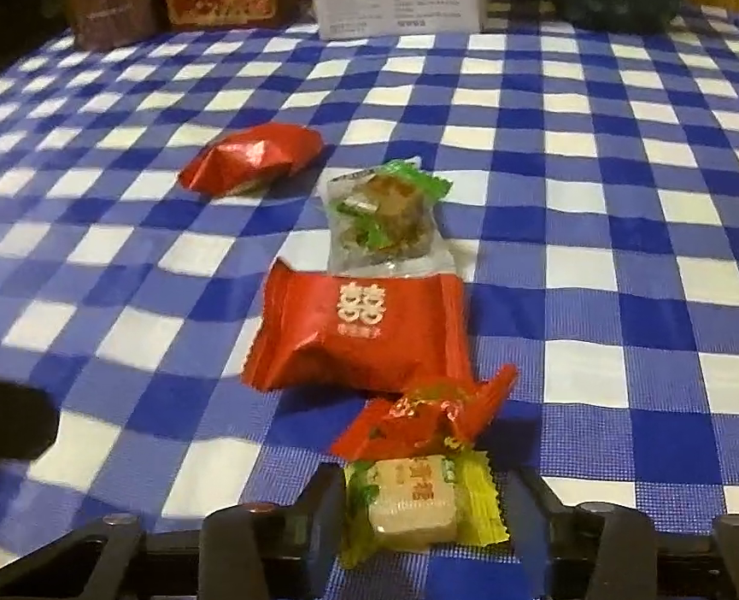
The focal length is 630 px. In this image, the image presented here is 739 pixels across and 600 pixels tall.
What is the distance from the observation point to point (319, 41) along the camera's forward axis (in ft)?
1.607

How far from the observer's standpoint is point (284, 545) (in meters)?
0.091

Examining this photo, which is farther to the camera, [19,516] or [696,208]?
[696,208]

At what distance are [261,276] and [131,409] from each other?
78 mm

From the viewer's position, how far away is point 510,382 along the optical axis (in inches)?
6.70

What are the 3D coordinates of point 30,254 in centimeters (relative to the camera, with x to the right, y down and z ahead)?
(-17.0, -2.4, 28.9)

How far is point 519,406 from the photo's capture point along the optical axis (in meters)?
0.191

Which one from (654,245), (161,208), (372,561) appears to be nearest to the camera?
(372,561)

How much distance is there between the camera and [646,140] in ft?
1.051

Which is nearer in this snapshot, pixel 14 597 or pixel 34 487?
pixel 14 597

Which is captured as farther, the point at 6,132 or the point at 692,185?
the point at 6,132

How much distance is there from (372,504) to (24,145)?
377mm

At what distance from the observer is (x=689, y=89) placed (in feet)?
1.230

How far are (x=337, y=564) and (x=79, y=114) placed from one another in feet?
1.289

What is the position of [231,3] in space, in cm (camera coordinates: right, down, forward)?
(-12.7, -26.4, 52.1)

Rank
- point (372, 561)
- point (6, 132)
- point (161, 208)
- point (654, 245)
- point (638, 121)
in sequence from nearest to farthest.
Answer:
point (372, 561), point (654, 245), point (161, 208), point (638, 121), point (6, 132)

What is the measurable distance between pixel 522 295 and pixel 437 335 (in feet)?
0.161

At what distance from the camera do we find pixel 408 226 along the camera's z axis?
22.5 centimetres

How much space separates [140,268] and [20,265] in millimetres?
73

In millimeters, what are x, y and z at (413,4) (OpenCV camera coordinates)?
(31, -231, 463)

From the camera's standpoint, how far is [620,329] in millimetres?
212

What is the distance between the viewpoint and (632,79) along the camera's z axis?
1.275ft

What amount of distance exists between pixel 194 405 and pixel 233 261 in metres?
0.079
